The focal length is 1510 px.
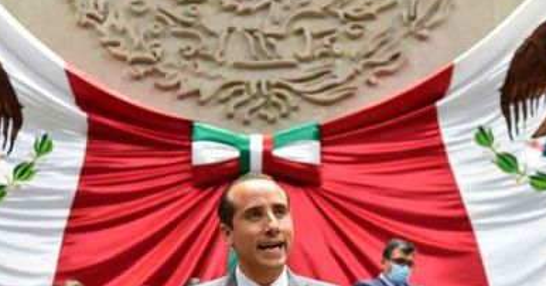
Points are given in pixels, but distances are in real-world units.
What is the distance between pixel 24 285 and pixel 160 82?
4.00ft

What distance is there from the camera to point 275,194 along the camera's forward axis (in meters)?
3.50

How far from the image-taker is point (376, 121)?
292 inches

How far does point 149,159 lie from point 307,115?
833 mm

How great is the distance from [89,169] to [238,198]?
3.87 metres

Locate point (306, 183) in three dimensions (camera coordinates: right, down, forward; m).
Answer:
(0.16, 0.20, 7.32)

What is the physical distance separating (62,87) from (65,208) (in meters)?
0.60

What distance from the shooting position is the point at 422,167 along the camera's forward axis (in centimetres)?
730

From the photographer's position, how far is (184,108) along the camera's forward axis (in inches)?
296

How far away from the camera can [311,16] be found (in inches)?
300

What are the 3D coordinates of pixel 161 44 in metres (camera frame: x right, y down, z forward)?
(-0.56, -0.49, 7.57)

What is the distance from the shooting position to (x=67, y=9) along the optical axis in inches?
298

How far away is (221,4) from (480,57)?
1.32 m

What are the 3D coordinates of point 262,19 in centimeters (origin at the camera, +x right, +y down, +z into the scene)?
(-5, -62, 761)

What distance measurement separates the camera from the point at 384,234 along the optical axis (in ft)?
23.6

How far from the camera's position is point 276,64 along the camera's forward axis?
298 inches

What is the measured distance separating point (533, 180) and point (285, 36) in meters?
1.43

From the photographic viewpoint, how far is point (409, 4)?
24.9ft
